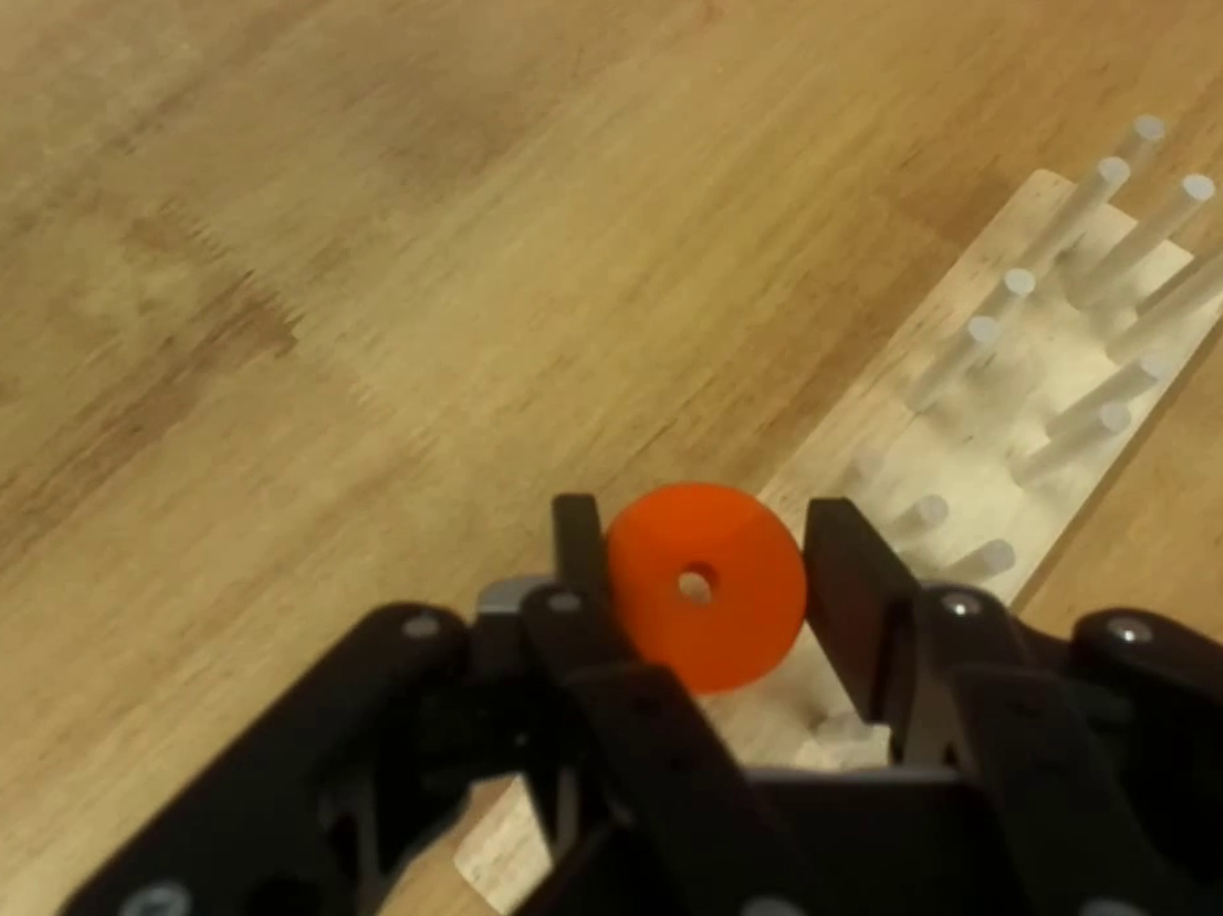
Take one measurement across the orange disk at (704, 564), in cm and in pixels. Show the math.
Physical span ≈ 3.7 cm
Opposite edges: (687, 483), (732, 690)
Span in the image = √((732 − 687)² + (690 − 483)²) = 212 px
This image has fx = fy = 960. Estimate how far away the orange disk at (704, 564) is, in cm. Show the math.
Depth = focal length × physical span ÷ span in the image = 960 × 3.7 ÷ 212 = 16.8 cm
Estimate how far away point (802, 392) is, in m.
0.232
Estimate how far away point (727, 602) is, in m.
0.167
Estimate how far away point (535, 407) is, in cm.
23.2
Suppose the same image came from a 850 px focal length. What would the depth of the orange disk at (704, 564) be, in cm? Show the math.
Depth = focal length × physical span ÷ span in the image = 850 × 3.7 ÷ 212 = 14.8 cm
